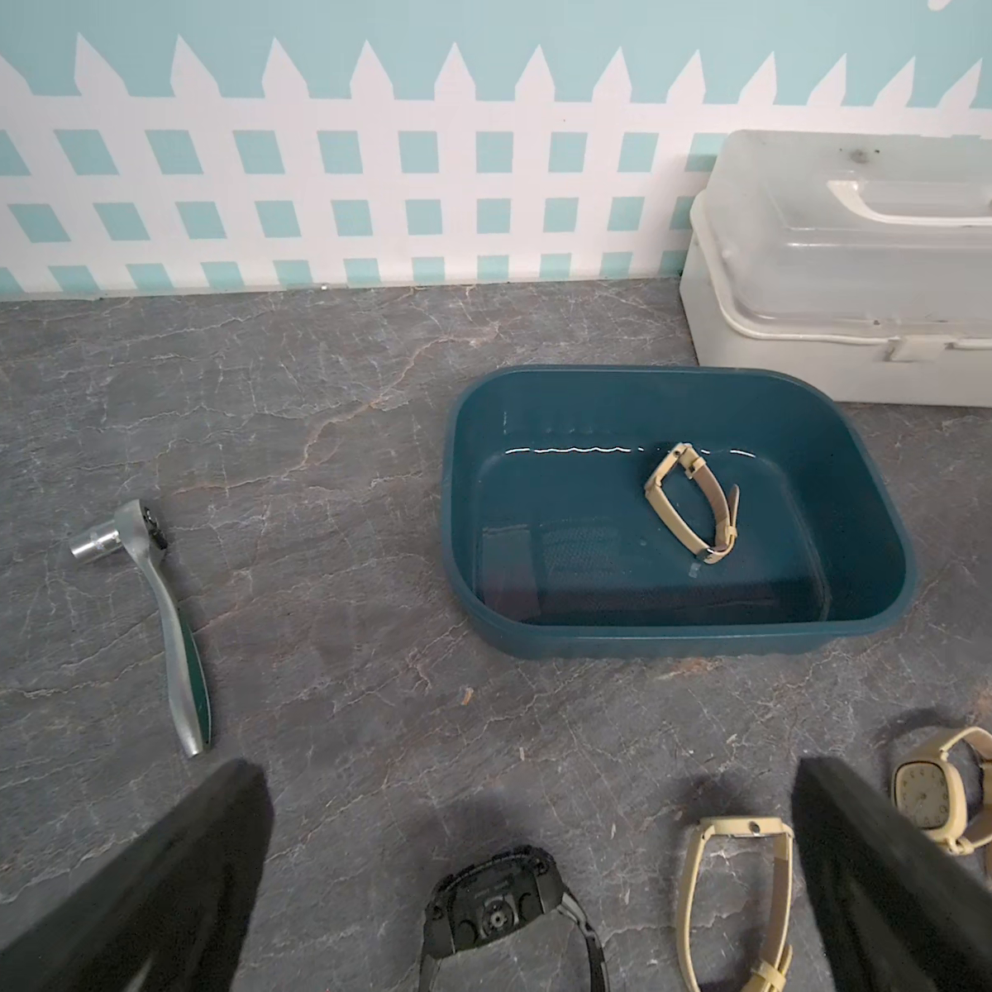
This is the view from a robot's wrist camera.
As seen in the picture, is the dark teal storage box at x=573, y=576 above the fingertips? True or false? true
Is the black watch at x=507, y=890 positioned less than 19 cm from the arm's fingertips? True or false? true
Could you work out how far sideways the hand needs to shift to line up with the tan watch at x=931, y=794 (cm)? right: 19.8 cm
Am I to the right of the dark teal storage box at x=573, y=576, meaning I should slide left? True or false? false
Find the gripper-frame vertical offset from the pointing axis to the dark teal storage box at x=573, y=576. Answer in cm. down: 11.3 cm
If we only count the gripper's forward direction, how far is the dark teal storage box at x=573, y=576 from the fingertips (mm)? around 213 mm
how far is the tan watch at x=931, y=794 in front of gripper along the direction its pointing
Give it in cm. around 11.3 cm
